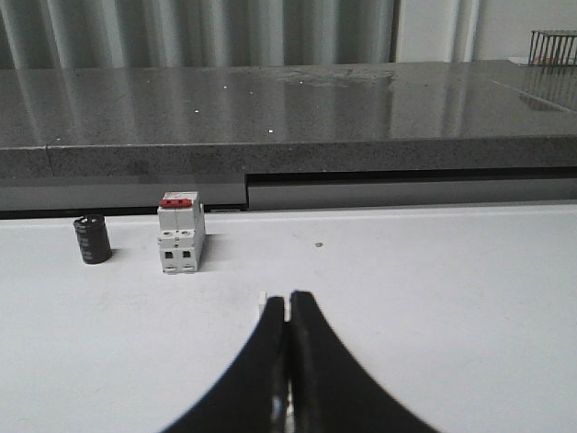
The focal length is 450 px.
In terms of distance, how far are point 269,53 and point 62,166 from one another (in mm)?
611

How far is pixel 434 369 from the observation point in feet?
1.145

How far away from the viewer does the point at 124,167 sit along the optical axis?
543mm

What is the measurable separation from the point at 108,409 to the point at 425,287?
0.292 metres

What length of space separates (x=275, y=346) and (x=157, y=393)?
280mm

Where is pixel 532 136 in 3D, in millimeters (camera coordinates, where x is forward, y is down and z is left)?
(543, -95, -290)

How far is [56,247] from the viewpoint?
1.697ft

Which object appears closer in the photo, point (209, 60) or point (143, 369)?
point (143, 369)

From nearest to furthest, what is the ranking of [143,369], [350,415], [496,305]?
[350,415] → [143,369] → [496,305]

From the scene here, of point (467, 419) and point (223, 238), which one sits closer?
point (467, 419)

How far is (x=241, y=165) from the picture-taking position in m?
0.548

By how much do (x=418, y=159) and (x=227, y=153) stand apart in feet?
0.761

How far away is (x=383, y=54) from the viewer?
3.418ft

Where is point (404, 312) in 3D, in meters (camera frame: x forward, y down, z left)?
(0.408, 0.085, -0.104)

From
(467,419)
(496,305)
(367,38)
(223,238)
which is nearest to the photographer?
(467,419)

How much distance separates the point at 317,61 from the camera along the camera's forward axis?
1030mm

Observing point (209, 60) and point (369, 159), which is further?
point (209, 60)

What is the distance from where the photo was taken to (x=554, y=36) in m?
0.985

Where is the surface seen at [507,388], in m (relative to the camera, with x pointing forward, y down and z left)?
(0.332, 0.123, -0.157)

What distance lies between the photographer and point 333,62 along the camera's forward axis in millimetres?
1014

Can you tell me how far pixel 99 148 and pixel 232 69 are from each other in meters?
0.542

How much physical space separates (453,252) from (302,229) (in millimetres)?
172

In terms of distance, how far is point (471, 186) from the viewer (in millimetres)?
593
